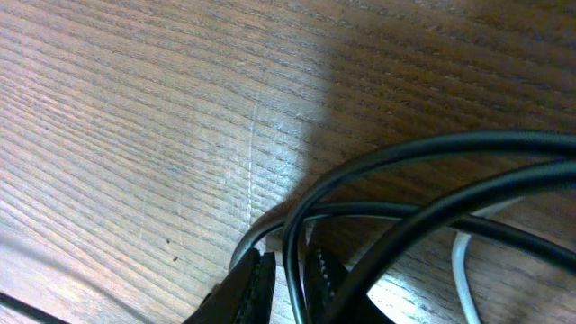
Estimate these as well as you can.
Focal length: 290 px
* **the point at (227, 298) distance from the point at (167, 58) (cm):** 7.2
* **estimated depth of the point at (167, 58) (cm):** 9.1
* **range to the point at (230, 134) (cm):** 9.2
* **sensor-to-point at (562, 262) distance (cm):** 7.1
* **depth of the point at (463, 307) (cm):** 8.4
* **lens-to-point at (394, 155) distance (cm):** 7.6
